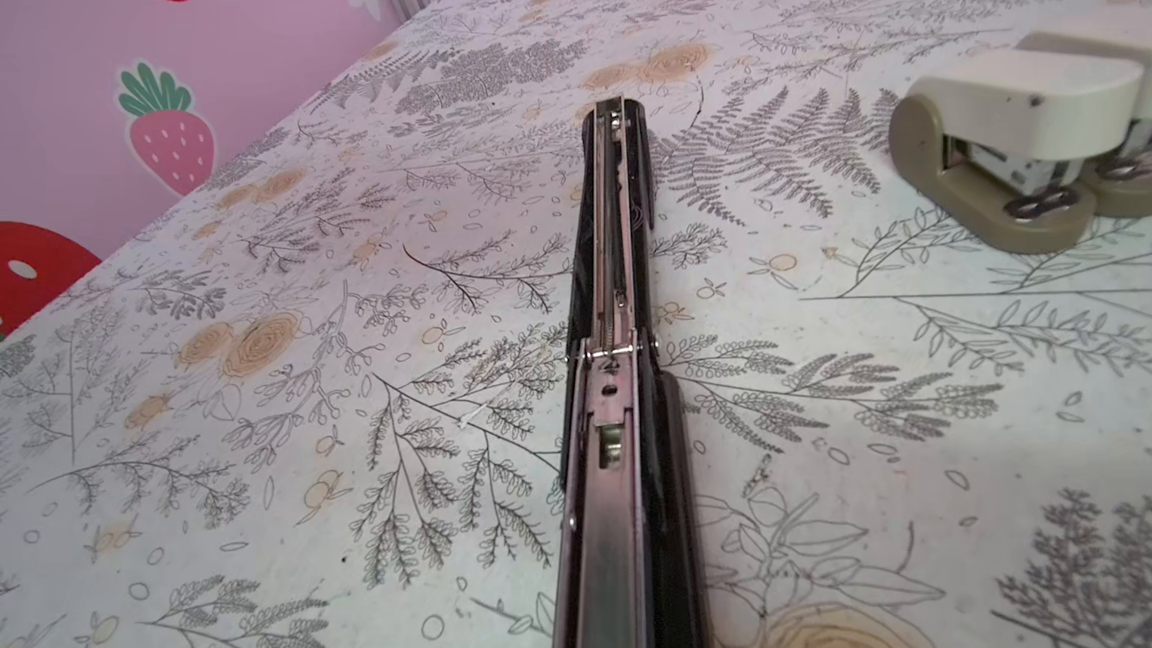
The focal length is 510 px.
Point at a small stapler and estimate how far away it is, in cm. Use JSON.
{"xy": [998, 125], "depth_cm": 14.0}
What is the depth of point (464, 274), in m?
0.226
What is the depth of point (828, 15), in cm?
28.0
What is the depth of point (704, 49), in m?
0.298
